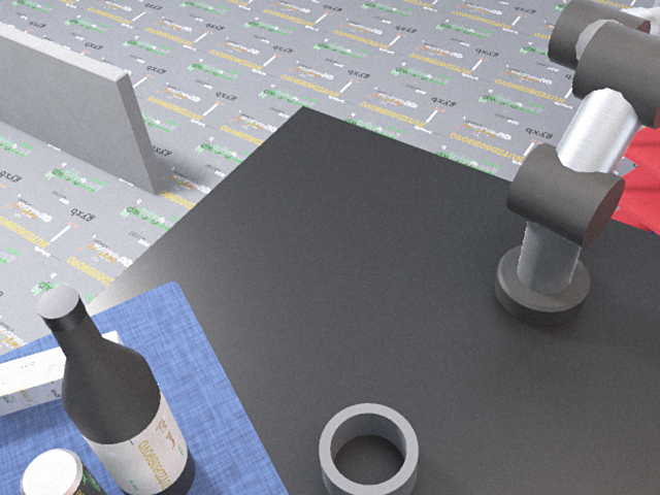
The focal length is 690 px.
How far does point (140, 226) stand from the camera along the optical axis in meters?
2.04

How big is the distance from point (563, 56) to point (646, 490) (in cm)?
50.7

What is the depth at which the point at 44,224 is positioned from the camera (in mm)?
2067

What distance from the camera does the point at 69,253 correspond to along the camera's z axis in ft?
6.50

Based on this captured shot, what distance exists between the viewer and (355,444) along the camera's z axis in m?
0.73

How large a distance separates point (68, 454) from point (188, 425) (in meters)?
0.18

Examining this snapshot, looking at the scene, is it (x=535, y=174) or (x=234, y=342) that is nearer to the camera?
(x=535, y=174)

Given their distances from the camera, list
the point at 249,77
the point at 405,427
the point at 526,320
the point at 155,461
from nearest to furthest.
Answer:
1. the point at 155,461
2. the point at 405,427
3. the point at 526,320
4. the point at 249,77

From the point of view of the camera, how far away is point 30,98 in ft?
7.11

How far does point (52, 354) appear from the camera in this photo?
0.79 m

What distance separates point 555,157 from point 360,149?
39.5 cm

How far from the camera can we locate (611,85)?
2.234ft

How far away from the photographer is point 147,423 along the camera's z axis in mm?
593

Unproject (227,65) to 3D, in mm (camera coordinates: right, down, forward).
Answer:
(-385, -684, 2578)

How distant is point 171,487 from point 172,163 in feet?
5.45

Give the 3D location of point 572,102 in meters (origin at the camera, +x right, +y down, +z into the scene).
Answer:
(0.815, -0.486, 2.304)

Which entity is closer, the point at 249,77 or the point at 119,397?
the point at 119,397

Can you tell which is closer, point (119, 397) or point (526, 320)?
point (119, 397)

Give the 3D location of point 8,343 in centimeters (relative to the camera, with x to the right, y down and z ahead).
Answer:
(-83.3, 25.0, 177.9)

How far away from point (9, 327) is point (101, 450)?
4.528 ft

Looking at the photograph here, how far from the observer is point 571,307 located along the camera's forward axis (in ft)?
2.61

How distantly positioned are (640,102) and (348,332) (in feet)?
1.33

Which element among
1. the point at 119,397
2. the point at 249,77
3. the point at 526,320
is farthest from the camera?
the point at 249,77
